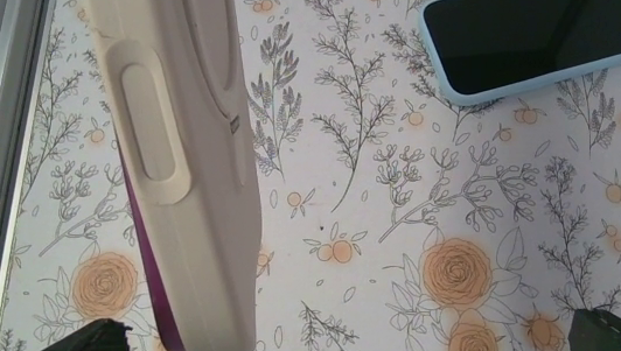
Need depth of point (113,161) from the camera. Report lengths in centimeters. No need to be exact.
32

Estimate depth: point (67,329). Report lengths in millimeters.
296

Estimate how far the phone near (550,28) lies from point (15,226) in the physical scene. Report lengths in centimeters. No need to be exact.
35

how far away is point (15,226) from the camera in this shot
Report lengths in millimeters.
319

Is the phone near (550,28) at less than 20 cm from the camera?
No.

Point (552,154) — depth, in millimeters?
290

